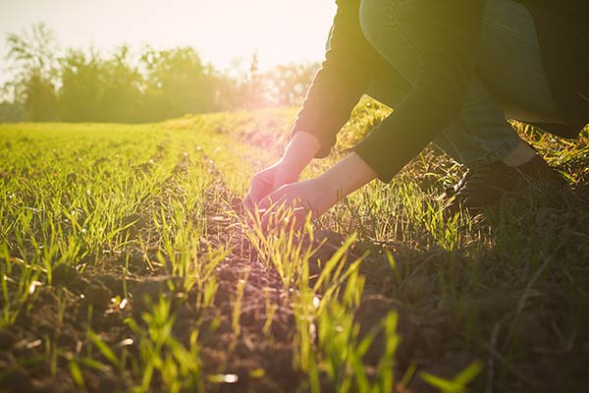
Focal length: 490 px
- How far from the camera would you say the dark boot near 497,183 is? Reply in plain English.
- Measured from the camera, the dark boot near 497,183 is 105.3 cm away.
